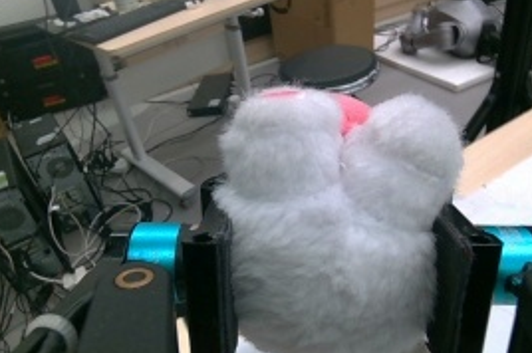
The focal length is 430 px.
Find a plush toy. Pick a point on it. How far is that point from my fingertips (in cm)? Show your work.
Where the fingertips would meet: pixel (316, 214), depth ≈ 11.4 cm
Plush toy: pixel (342, 167), depth ≈ 8.6 cm
Forward = object depth − fingertip depth = 8.6 − 11.4 = -2.8 cm
Right of the fingertips ≈ 0.3 cm
Down from the fingertips ≈ -1.1 cm
Straight-line distance = √(forward² + right² + down²) = √((-2.8)² + 0.3² + (-1.1)²) = 3.0 cm
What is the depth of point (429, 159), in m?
0.08
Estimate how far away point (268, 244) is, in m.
0.08
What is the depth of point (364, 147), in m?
0.09
